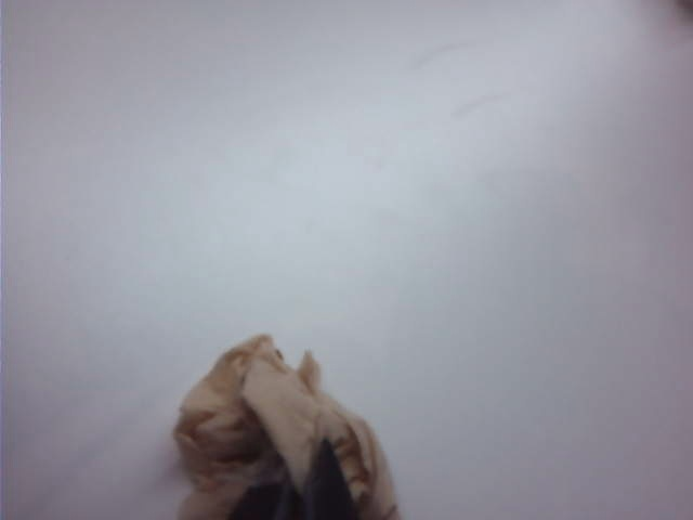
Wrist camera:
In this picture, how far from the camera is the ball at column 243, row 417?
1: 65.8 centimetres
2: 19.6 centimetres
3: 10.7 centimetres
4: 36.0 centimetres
3
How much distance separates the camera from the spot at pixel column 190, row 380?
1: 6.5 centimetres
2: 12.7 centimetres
2
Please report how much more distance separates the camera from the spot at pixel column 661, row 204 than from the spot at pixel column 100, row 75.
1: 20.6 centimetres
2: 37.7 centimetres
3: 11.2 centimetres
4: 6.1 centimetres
4
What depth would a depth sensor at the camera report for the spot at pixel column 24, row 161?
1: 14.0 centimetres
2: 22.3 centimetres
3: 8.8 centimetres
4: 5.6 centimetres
1
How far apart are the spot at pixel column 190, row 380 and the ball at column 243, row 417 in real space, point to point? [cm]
2.7 centimetres
